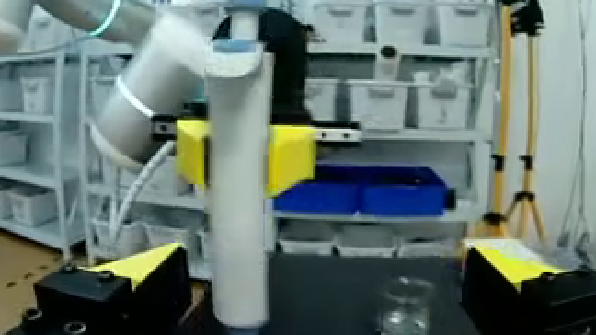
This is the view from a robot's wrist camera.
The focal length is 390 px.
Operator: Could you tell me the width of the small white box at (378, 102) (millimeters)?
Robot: around 260mm
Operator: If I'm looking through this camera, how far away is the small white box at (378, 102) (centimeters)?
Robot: around 179.8cm
